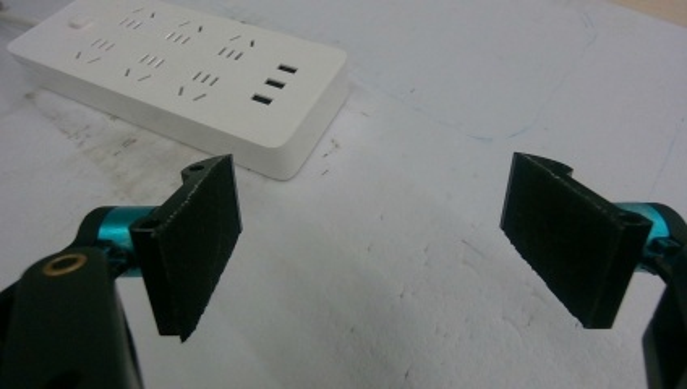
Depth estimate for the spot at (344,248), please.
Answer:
The camera sees the spot at (344,248) at a depth of 17.6cm.
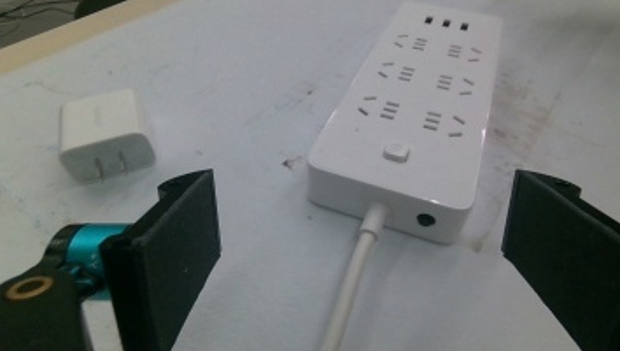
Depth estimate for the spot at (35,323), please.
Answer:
The camera sees the spot at (35,323) at a depth of 5.7cm.
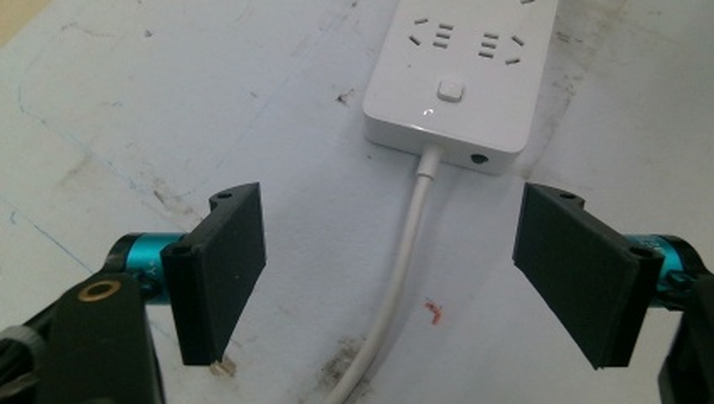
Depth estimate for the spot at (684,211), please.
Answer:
The camera sees the spot at (684,211) at a depth of 19.1cm.
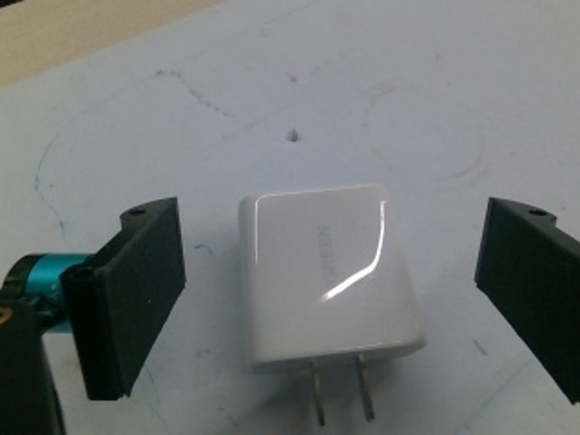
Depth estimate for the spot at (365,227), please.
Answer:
The camera sees the spot at (365,227) at a depth of 11.2cm.
